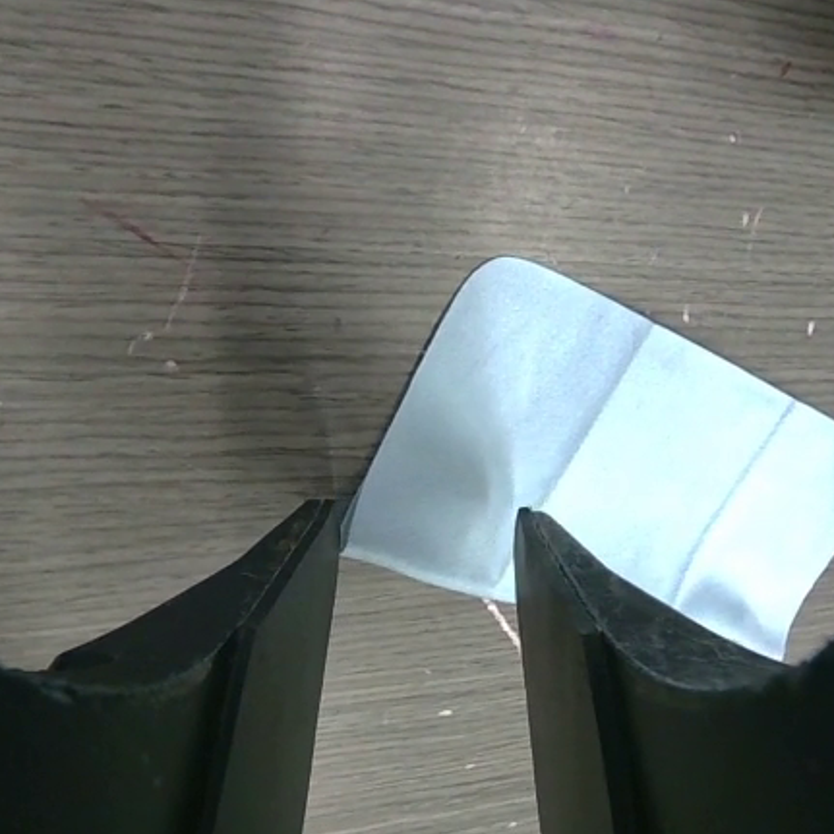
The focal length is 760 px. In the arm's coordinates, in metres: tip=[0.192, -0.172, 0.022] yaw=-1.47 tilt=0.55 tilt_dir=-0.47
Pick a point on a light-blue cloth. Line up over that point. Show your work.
Light-blue cloth: pixel (627, 451)
Where the gripper would land: (405, 492)
Offset right in the picture ≈ 0.052 m
Offset up in the picture ≈ 0.003 m
Picture right, in the arm's axes = (cos(yaw), sin(yaw)) = (cos(-1.47), sin(-1.47)) = (0.101, -0.995)
Picture up, in the arm's axes = (-sin(yaw), cos(yaw)) = (0.995, 0.101)
Move = offset right × picture right + offset up × picture up = 0.052 × (0.101, -0.995) + 0.003 × (0.995, 0.101) = (0.008, -0.051) m
Target = tip + move = (0.192, -0.172) + (0.008, -0.051) = (0.200, -0.223) m
Distance to move = √(0.008² + (-0.051)²) = 0.052 m
Lined up already (within 0.02 m)? 0.052 ≥ 0.02, so no
